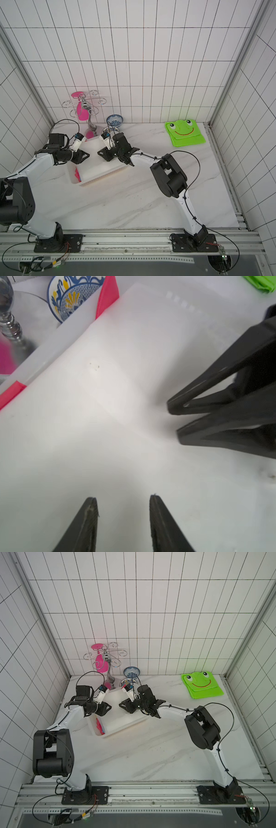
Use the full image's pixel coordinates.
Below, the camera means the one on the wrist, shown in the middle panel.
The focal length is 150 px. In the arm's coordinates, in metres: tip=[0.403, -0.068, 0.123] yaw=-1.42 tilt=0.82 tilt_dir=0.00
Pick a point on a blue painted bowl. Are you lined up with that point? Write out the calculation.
Blue painted bowl: at (72, 297)
Going straight down, the gripper lands at: (111, 494)
Error right in the image ≈ -0.056 m
Error up in the image ≈ 0.245 m
Image right, in the arm's axes = (cos(yaw), sin(yaw)) = (cos(-1.42), sin(-1.42)) = (0.150, -0.989)
Image up, in the arm's axes = (-sin(yaw), cos(yaw)) = (0.989, 0.150)
Move = error right × image right + error up × image up = -0.056 × (0.150, -0.989) + 0.245 × (0.989, 0.150) = (0.234, 0.092) m
Target = tip + move = (0.403, -0.068) + (0.234, 0.092) = (0.637, 0.024) m
Length of the move = √(0.234² + 0.092²) = 0.251 m
Lined up (within 0.02 m)? 0.251 ≥ 0.02, so no
